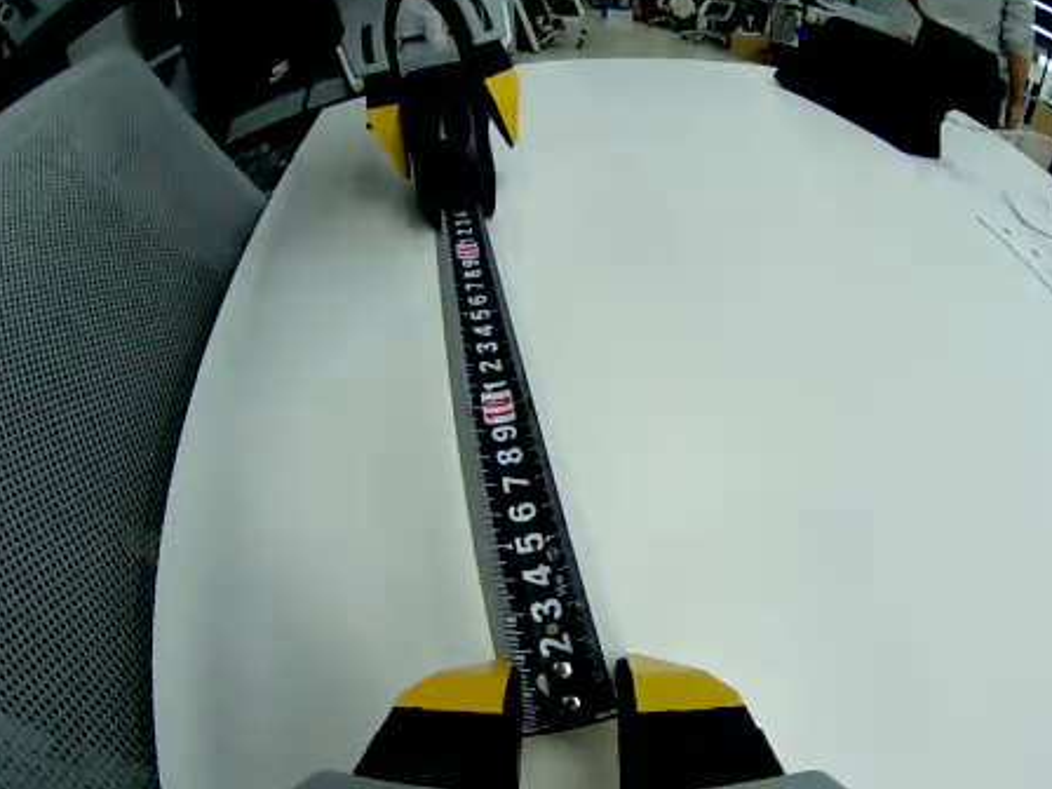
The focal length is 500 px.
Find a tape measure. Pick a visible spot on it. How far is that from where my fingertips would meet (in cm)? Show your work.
Where the fingertips would meet: pixel (567, 657), depth ≈ 12.5 cm
Tape measure: pixel (527, 562), depth ≈ 13.5 cm
Forward = object depth − fingertip depth = 13.5 − 12.5 = 1.0 cm
Right of the fingertips ≈ -1.1 cm
Down from the fingertips ≈ -2.5 cm
Distance = √(forward² + right² + down²) = √(1.0² + (-1.1)² + (-2.5)²) = 2.9 cm
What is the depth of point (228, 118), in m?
0.770
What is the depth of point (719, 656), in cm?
12.8
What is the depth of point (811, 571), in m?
0.141
